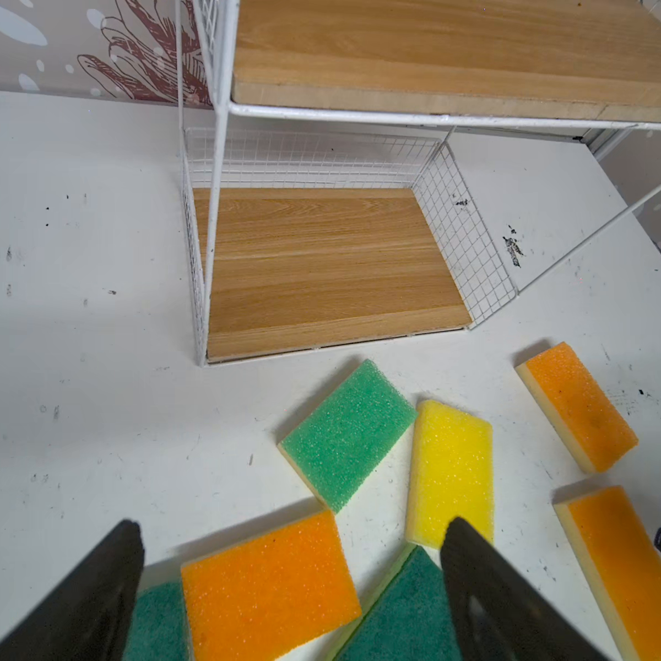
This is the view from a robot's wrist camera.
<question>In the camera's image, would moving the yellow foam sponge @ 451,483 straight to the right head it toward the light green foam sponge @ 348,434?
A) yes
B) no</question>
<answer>B)</answer>
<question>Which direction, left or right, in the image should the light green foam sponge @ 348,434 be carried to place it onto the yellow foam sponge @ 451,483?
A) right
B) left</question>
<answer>A)</answer>
